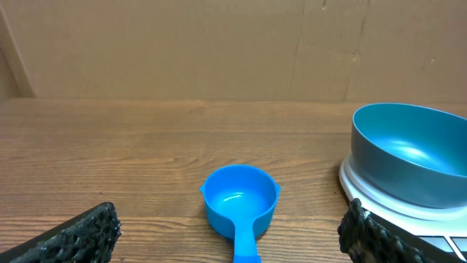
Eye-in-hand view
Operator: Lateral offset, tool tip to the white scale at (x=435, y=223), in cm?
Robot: 22.8 centimetres right
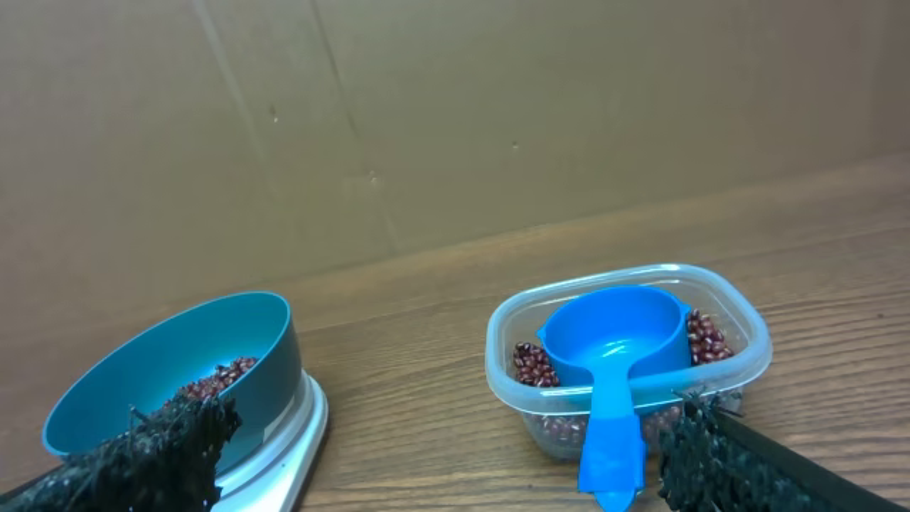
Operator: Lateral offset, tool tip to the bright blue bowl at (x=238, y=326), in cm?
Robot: 19.0 centimetres left
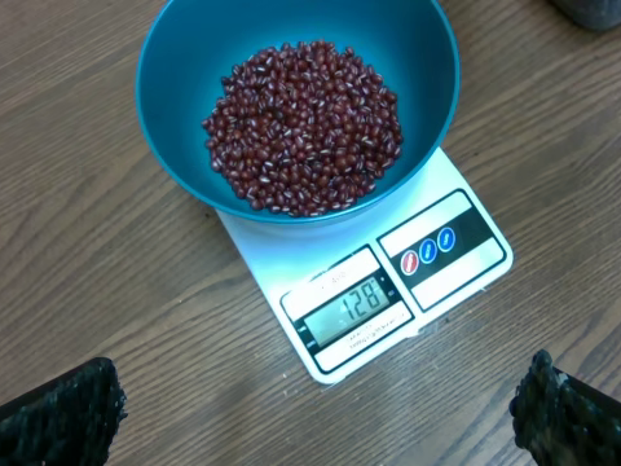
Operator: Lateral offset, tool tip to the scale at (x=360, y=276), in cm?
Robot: 2.2 centimetres right
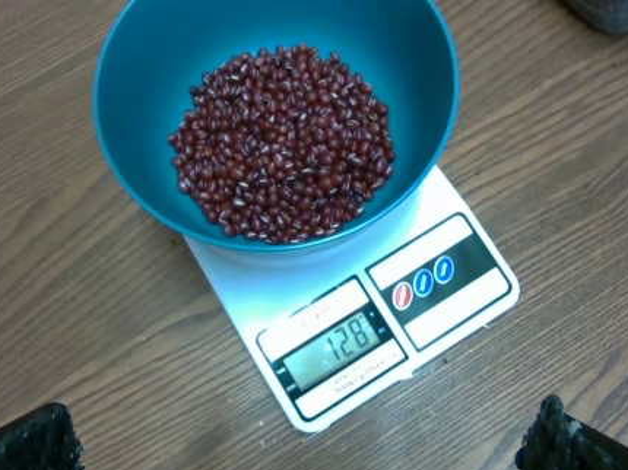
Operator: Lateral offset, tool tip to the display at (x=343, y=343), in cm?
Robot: 2.0 centimetres right
